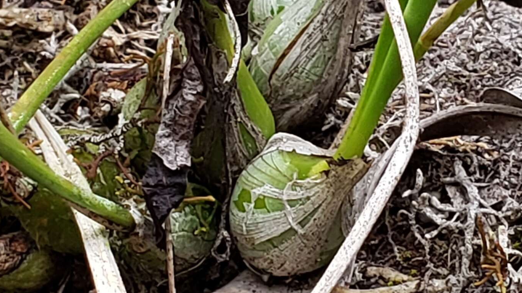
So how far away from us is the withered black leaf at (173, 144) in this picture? 22.0 cm.
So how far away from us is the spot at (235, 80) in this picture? 22.5 cm.
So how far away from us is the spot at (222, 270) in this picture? 24.5 cm.
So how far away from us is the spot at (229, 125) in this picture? 23.4 cm.
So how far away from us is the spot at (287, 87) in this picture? 24.6 cm.
